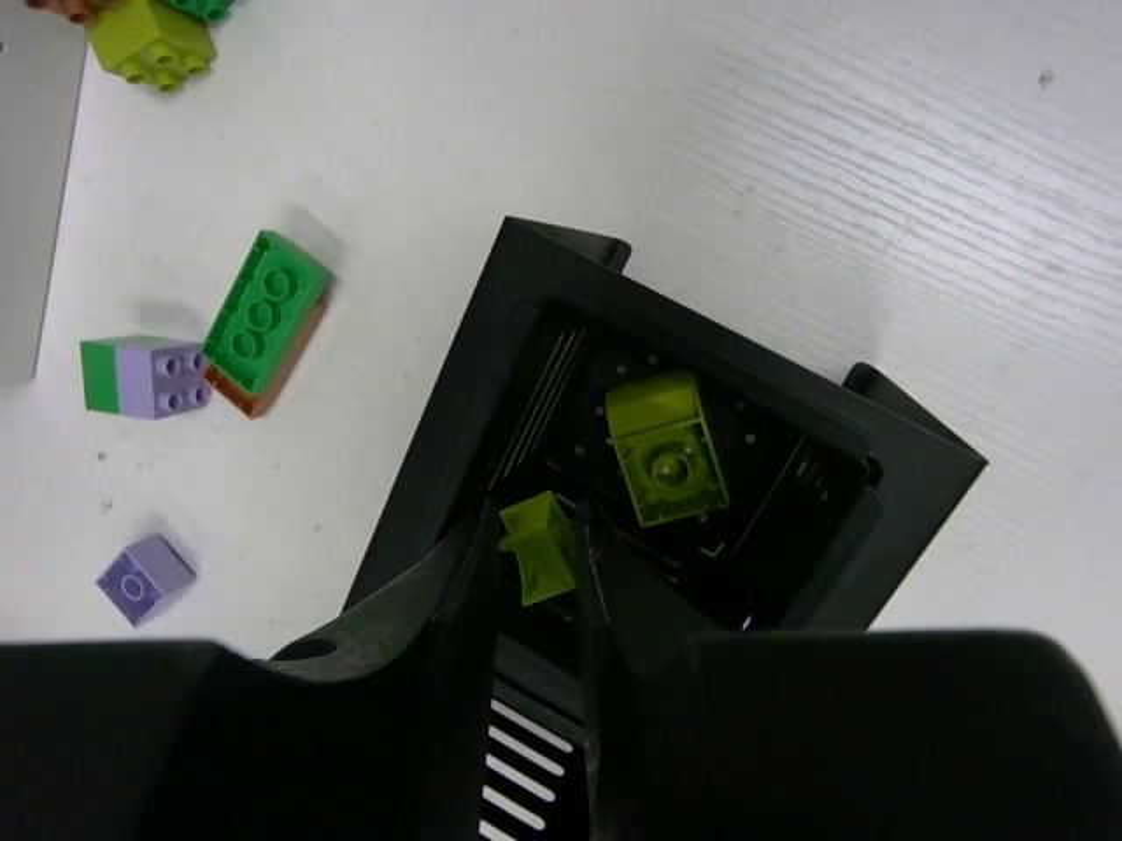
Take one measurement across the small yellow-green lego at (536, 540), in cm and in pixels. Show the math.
True span ≈ 2.1 cm
Edge pixels: (520, 501), (560, 595)
Span in pixels = √((560 − 520)² + (595 − 501)²) = 102 px
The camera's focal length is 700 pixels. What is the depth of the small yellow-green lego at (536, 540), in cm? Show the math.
Distance from the camera = focal length × true span / span in pixels = 700 × 2.1 / 102 = 14.4 cm
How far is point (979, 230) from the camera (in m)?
0.232
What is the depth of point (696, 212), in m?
0.255
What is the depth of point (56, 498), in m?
0.371
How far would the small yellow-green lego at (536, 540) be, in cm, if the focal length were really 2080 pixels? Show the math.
Distance from the camera = focal length × true span / span in pixels = 2080 × 2.1 / 102 = 42.8 cm
